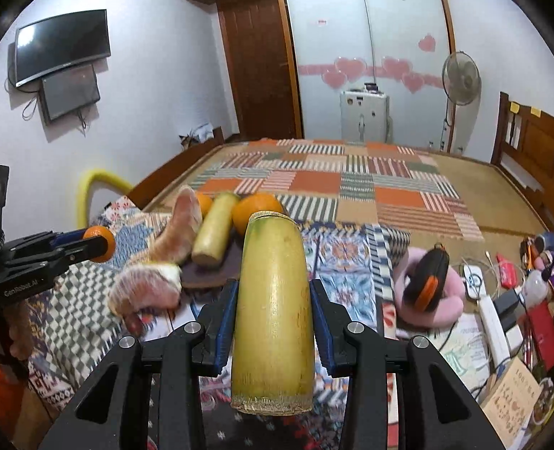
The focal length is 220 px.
Determine whether the surface at x=179, y=291 is located at a distance greater than 10 cm from the camera.
Answer: yes
What's the 3D distance the surface at x=411, y=315 to the surface at x=179, y=291 in centimetres? Reply in plain English.
Answer: That's roughly 36.2 cm.
Which of the surface at x=457, y=287 or the surface at x=438, y=348 is the shorter distance from the camera? Reply in plain English.
Answer: The surface at x=438, y=348 is closer to the camera.
